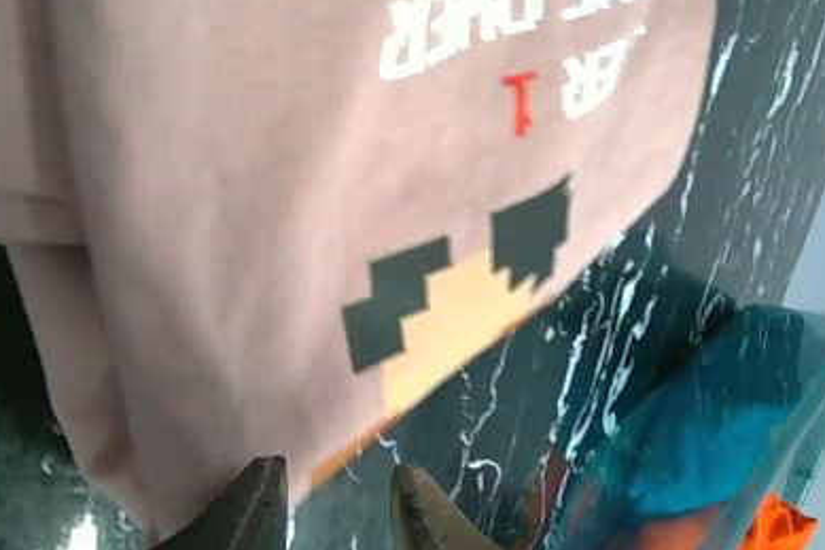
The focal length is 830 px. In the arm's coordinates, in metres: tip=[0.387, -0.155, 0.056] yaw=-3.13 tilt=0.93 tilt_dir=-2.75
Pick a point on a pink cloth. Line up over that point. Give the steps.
Pink cloth: pixel (257, 105)
Going straight down, the gripper lands at: (296, 457)
Error right in the picture ≈ -0.002 m
Error up in the picture ≈ 0.064 m
Picture right, in the arm's axes = (cos(yaw), sin(yaw)) = (cos(-3.13), sin(-3.13)) = (-1.000, -0.012)
Picture up, in the arm's axes = (-sin(yaw), cos(yaw)) = (0.012, -1.000)
Move = error right × picture right + error up × picture up = -0.002 × (-1.000, -0.012) + 0.064 × (0.012, -1.000) = (0.003, -0.064) m
New position = tip + move = (0.387, -0.155) + (0.003, -0.064) = (0.390, -0.219) m
Length of the move = √(0.003² + (-0.064)²) = 0.064 m
Lined up already (within 0.02 m)? 0.064 ≥ 0.02, so no
